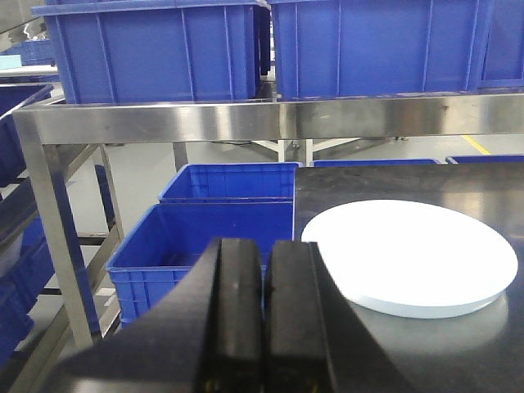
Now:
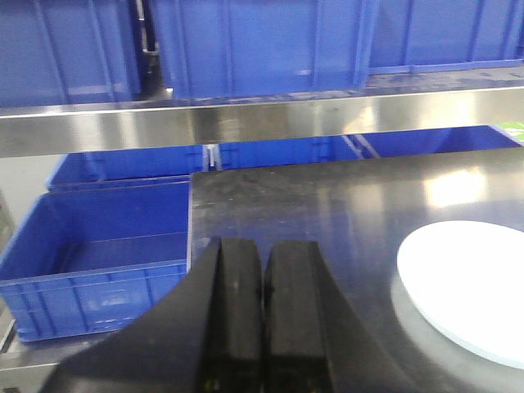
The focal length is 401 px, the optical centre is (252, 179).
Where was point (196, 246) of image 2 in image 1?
[300, 215]
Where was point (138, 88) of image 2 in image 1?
[253, 90]
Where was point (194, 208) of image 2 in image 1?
[298, 190]
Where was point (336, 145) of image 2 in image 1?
hidden
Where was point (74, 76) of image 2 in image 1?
[202, 77]
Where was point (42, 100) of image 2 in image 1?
[173, 97]
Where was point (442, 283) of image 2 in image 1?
out of view
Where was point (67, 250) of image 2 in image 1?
[169, 258]
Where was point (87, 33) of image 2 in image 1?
[216, 39]
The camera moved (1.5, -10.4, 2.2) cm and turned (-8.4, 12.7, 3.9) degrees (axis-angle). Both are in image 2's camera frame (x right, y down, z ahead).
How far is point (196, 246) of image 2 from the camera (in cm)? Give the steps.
Same point in image 1: (300, 215)
Lens distortion: small
With the camera's turn undone = (300, 215) rotated by (8.4, -12.7, -3.9) degrees = (211, 156)
Disparity in y = 156 - 246 = -90 px
Pixels from centre = 156 - 179 = -23 px
Depth = (focal length · move down - pixels from centre · move ahead) / disparity = (401 · (-10.4) - (-23) · 2.2) / (-90) = (-4170.4 - (-50.6)) / (-90) = -4119.8 / (-90) = 45.8 cm
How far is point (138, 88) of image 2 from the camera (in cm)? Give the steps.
Same point in image 1: (253, 90)
Lens distortion: small
With the camera's turn undone = (253, 90) rotated by (8.4, -12.7, -3.9) degrees = (152, 26)
Disparity in y = 26 - 88 = -62 px
Pixels from centre = 26 - 179 = -153 px
Depth = (focal length · move down - pixels from centre · move ahead) / disparity = (401 · (-10.4) - (-153) · 2.2) / (-62) = (-4170.4 - (-336.6)) / (-62) = -3833.8 / (-62) = 61.8 cm
